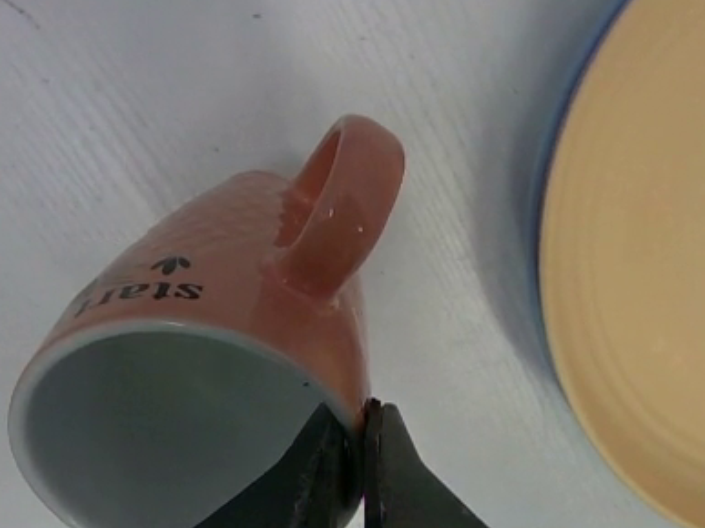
### distance camera the surface at (572, 201)
Reply in plain English.
Estimated at 18.9 centimetres.

### distance camera the surface at (583, 104)
Reply in plain English.
Estimated at 17.9 centimetres.

### distance camera the surface at (698, 133)
Reply in plain English.
Estimated at 19.6 centimetres.

### distance camera the surface at (321, 412)
Reply in plain English.
Estimated at 13.5 centimetres.

### distance camera the surface at (507, 483)
Reply in plain English.
Estimated at 24.6 centimetres.

### distance camera the surface at (214, 314)
Reply in plain English.
Estimated at 12.0 centimetres.

